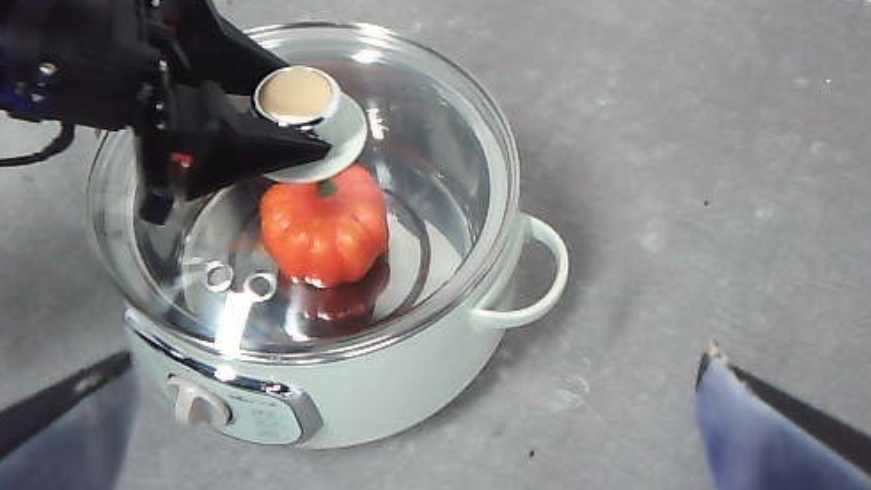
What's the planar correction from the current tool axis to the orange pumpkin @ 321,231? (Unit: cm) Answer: left by 5.6; down by 10.2
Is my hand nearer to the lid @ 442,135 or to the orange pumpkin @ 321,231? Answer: orange pumpkin
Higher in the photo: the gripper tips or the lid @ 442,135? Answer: the lid @ 442,135
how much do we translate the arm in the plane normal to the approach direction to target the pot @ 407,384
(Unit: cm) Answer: left by 0.6; down by 16.6
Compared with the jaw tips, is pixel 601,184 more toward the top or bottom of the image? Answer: top
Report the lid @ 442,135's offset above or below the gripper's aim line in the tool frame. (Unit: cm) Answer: down by 6.5
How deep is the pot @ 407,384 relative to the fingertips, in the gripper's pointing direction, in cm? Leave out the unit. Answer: 25.4
